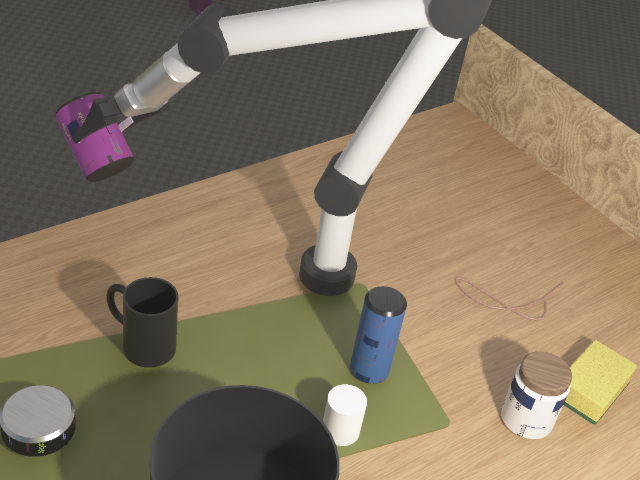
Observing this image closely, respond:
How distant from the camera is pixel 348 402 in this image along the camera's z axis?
1.18 meters

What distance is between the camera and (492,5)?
3814 millimetres

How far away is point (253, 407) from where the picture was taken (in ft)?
3.68

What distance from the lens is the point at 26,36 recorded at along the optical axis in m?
3.21

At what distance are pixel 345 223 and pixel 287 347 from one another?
0.18m

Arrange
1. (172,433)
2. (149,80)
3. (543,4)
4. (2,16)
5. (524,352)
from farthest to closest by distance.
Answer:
(543,4) > (2,16) > (524,352) > (149,80) > (172,433)

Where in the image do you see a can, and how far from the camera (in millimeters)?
(96, 147), 1361 millimeters

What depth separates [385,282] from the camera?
1435 mm

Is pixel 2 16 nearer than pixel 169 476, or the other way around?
pixel 169 476

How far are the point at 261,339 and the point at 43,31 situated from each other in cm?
226.6

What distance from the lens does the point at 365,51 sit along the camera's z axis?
3421mm

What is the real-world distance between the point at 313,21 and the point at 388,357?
43.1 cm

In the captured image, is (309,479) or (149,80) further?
(149,80)

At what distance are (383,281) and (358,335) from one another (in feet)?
0.68

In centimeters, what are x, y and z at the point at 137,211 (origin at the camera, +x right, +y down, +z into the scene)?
(-27.7, -4.3, 148.3)

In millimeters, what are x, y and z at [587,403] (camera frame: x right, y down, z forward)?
(347, 212, 1268)

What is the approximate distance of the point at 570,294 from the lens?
4.813ft

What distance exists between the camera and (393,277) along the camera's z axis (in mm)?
1445
